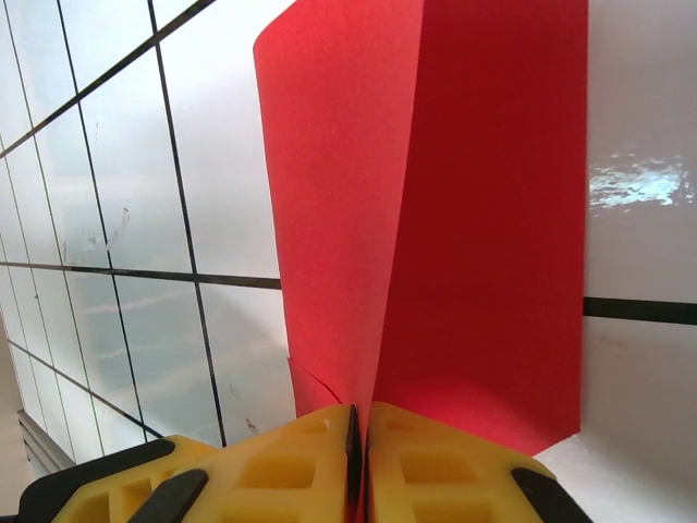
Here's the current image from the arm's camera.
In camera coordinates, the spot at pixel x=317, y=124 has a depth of 0.117m.
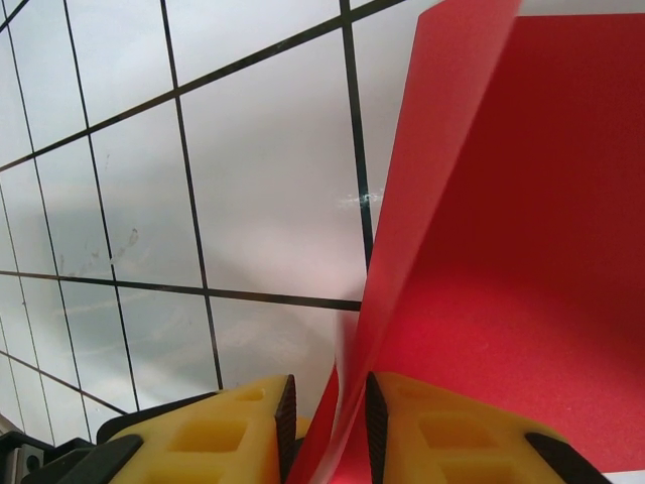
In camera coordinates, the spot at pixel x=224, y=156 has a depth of 0.181m.
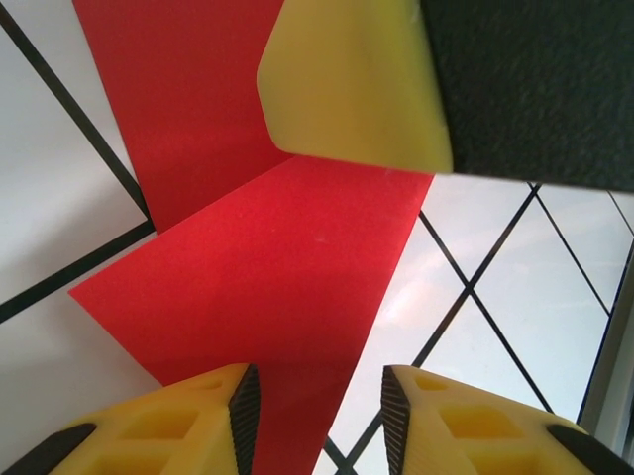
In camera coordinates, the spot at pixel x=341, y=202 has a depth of 0.094m.
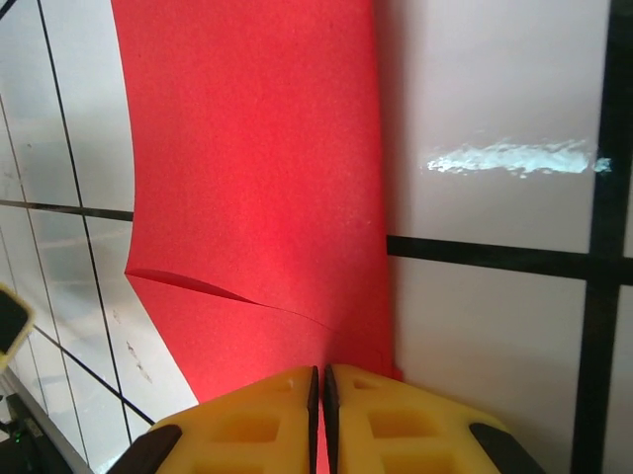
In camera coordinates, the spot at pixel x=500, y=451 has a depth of 0.055m.
